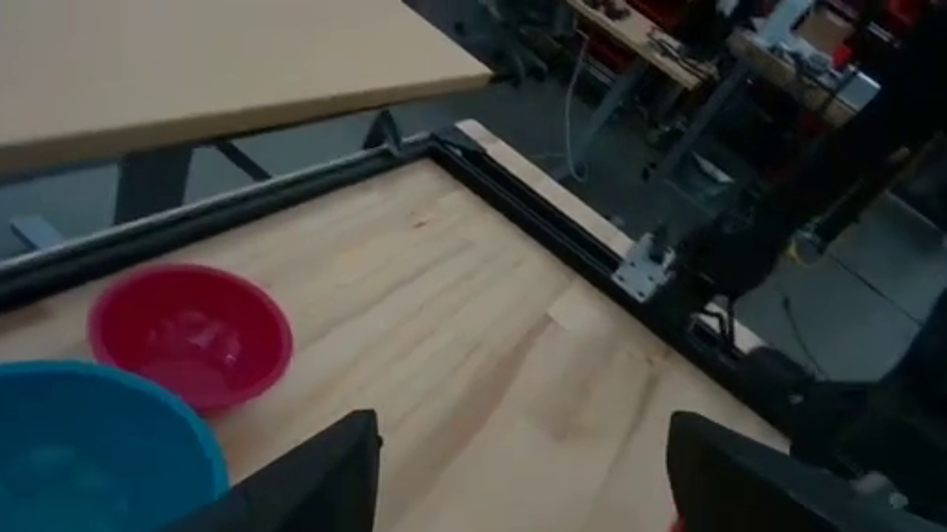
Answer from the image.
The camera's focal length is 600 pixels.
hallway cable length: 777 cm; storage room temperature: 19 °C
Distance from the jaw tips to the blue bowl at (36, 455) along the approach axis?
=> 0.170 m more.
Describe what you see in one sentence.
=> Two dark gripper fingers reach over a light wooden surface edged with black rails, with a blue bowl and a pinkish-red bowl on the left and a cluttered workshop in the background.
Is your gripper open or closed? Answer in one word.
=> Open
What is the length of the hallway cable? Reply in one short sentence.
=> The hallway cable is 777 cm long.
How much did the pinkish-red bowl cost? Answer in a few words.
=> Can't tell from the photo.
